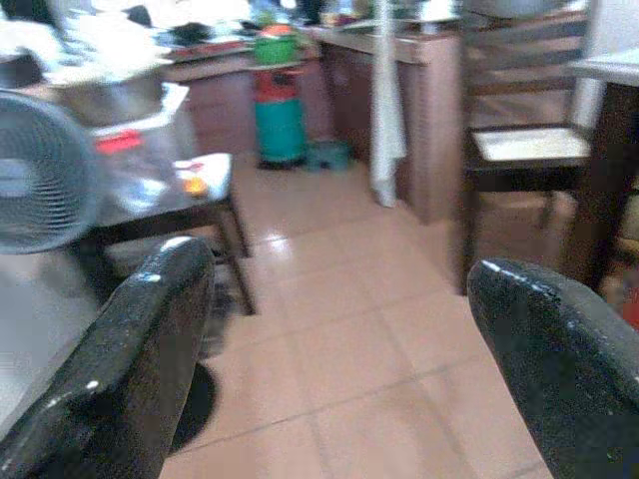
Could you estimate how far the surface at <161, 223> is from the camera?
106.1 centimeters

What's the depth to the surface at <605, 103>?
64.8 centimeters

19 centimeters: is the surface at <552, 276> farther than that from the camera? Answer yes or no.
no

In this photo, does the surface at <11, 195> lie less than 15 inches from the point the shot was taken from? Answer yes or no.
no

